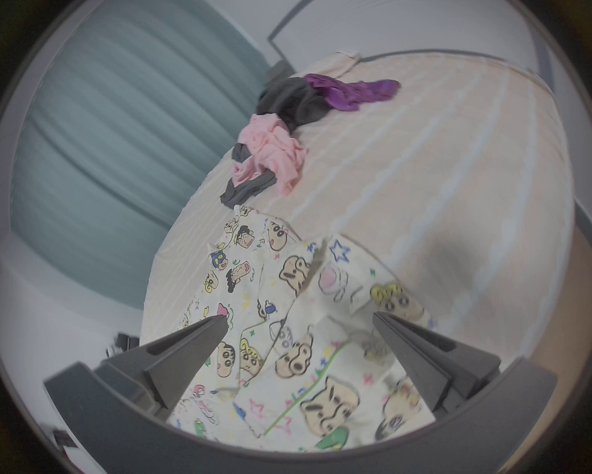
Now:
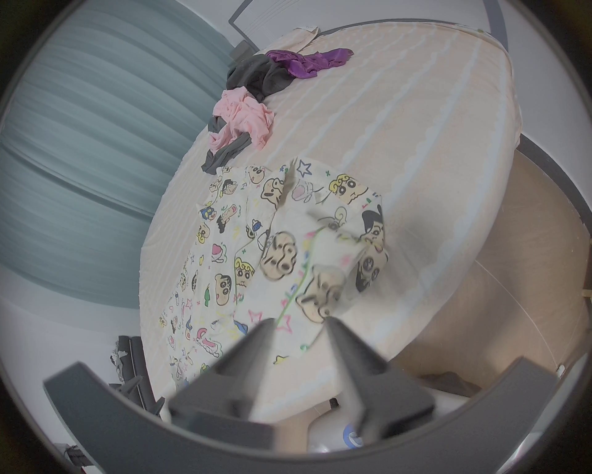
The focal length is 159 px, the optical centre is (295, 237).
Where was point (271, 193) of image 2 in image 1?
[292, 274]
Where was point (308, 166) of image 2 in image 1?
[346, 250]
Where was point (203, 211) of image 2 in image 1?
[213, 256]
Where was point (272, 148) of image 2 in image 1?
[299, 199]
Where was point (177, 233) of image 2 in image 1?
[187, 261]
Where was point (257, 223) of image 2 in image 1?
[271, 306]
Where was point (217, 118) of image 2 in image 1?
[242, 147]
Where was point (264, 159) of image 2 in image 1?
[289, 212]
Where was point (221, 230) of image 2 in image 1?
[230, 289]
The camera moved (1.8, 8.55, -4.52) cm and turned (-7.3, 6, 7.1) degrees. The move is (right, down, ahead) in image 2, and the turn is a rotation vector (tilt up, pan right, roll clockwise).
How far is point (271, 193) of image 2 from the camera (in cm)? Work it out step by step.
Same point in image 1: (292, 274)
Lens distortion: small
Without the rotation = (292, 274) rotated by (7.3, -6, -7.1) degrees = (279, 254)
Parallax in y = 254 - 193 = 61 px
Pixels from centre = 254 - 237 = 17 px
Depth = (focal length · move down - pixels from centre · move ahead) / parallax = (159 · 8.55 - 17 · (-4.52)) / 61 = (1359.45 - (-76.84)) / 61 = 1436.29 / 61 = 23.5 cm
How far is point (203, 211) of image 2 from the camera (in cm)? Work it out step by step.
Same point in image 1: (213, 256)
Lens distortion: too large to triangulate
Depth ≈ 34.5 cm
